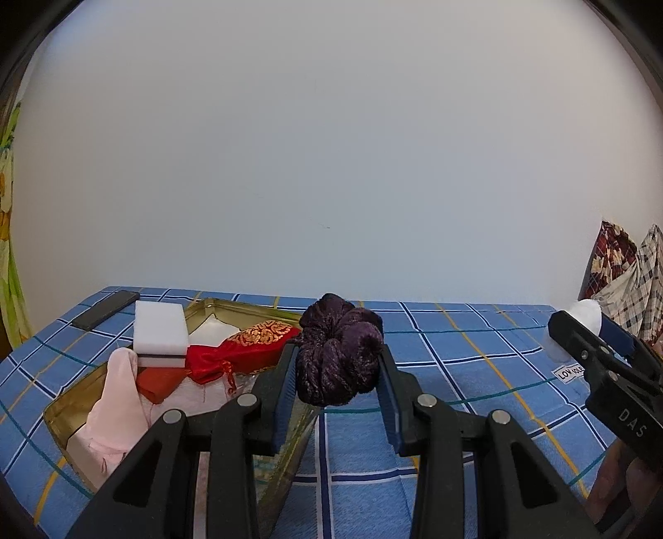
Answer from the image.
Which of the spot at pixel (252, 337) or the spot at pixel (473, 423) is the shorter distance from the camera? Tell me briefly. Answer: It's the spot at pixel (473, 423).
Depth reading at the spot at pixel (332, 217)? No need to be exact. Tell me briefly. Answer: 0.43 m from the camera.
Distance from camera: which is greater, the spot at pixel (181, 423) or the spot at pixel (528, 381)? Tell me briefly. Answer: The spot at pixel (528, 381) sits farther back.
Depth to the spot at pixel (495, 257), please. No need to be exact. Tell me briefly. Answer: Roughly 0.49 m from the viewpoint.
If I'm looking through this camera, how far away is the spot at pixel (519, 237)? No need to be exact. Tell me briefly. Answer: It's roughly 0.49 m from the lens.
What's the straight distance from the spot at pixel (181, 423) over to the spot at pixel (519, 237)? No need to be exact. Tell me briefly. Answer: Roughly 0.67 m.
